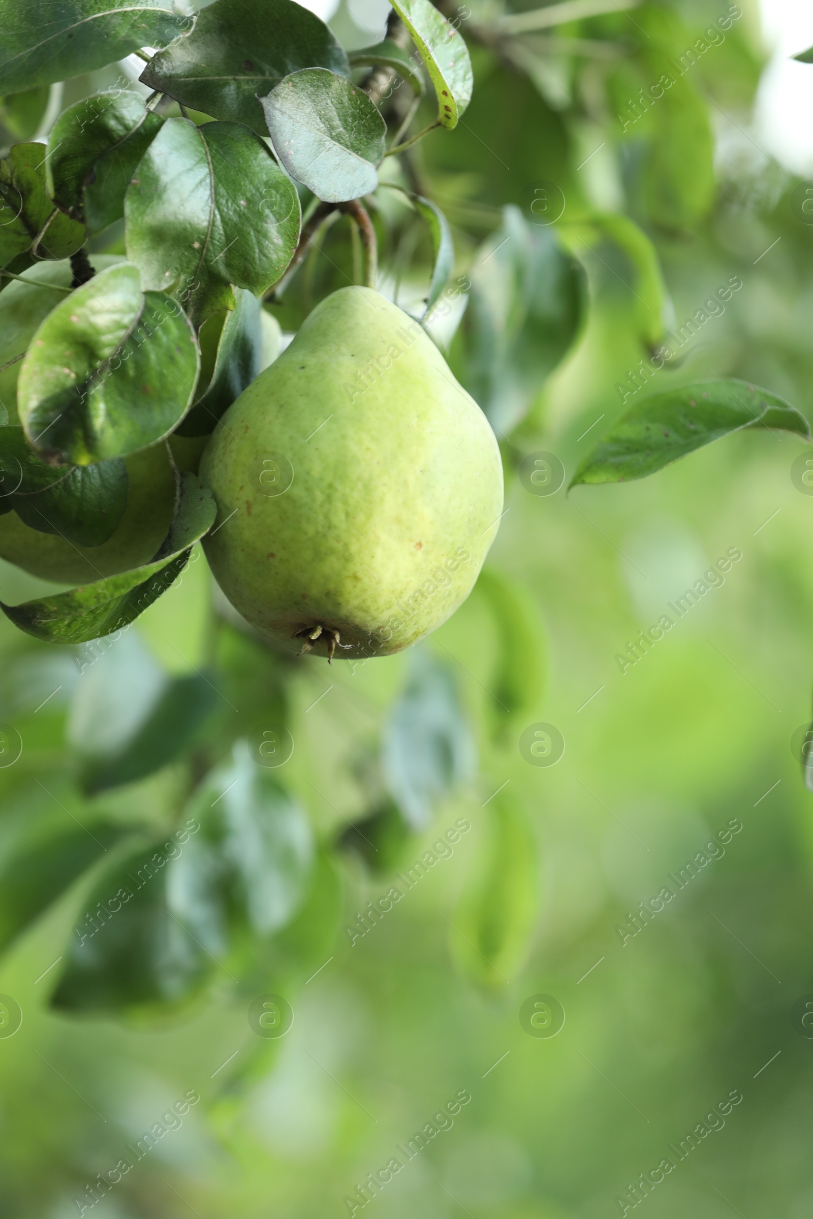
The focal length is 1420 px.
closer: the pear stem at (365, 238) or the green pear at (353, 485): the green pear
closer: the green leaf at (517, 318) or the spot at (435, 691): the green leaf at (517, 318)
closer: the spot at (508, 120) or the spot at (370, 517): the spot at (370, 517)
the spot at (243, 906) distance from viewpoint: 47 cm
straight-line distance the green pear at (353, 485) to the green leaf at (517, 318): 16 cm
